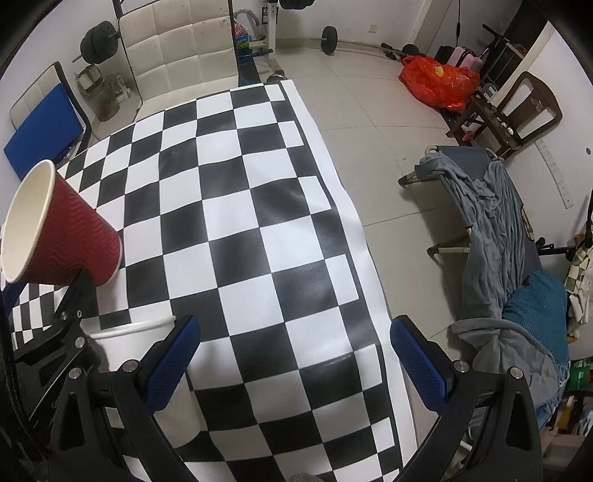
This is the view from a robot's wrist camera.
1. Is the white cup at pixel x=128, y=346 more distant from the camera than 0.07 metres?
yes
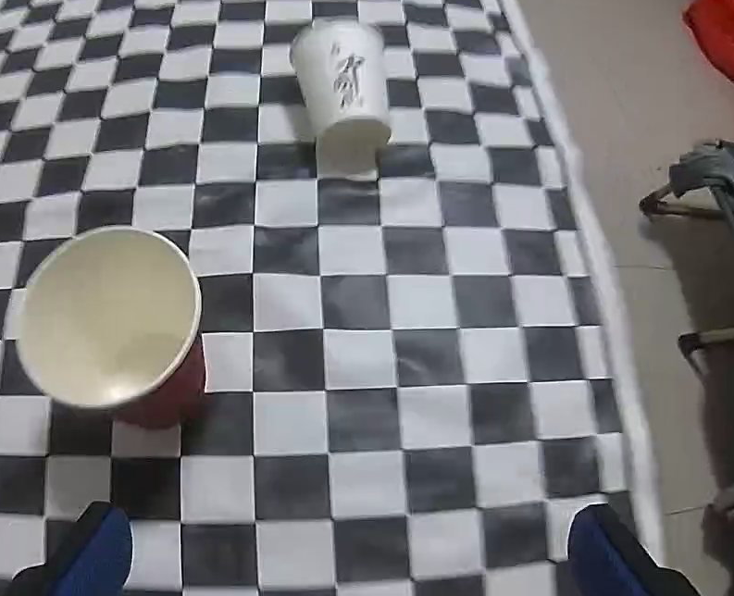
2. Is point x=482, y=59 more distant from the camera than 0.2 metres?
yes
